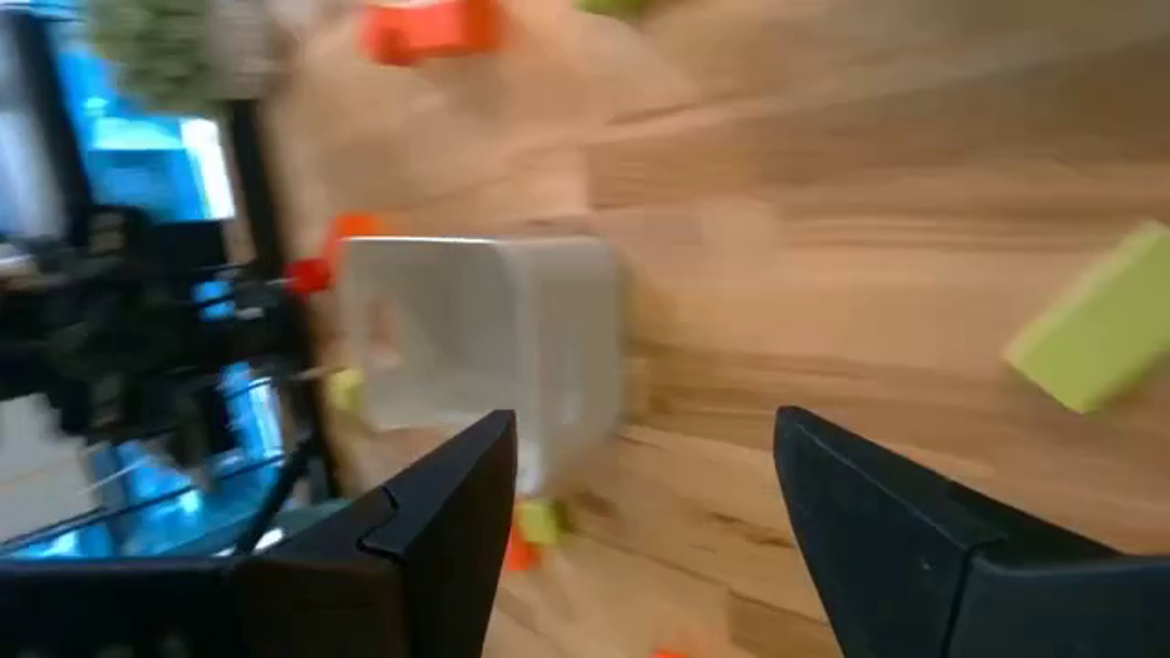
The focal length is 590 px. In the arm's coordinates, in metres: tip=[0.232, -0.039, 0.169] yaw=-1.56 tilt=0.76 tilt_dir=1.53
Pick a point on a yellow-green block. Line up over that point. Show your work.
Yellow-green block: at (1097, 339)
Where the gripper would land: (939, 271)
Gap right in the picture ≈ 0.054 m
Gap up in the picture ≈ -0.016 m
Picture right, in the arm's axes = (cos(yaw), sin(yaw)) = (cos(-1.56), sin(-1.56)) = (0.011, -1.000)
Picture up, in the arm's axes = (-sin(yaw), cos(yaw)) = (1.000, 0.011)
Move = gap right × picture right + gap up × picture up = 0.054 × (0.011, -1.000) + (-0.016) × (1.000, 0.011) = (-0.015, -0.054) m
Target = tip + move = (0.232, -0.039) + (-0.015, -0.054) = (0.217, -0.093) m
Length of the move = √((-0.015)² + (-0.054)²) = 0.056 m
Lined up to begin with (within 0.02 m)? 0.056 ≥ 0.02, so no
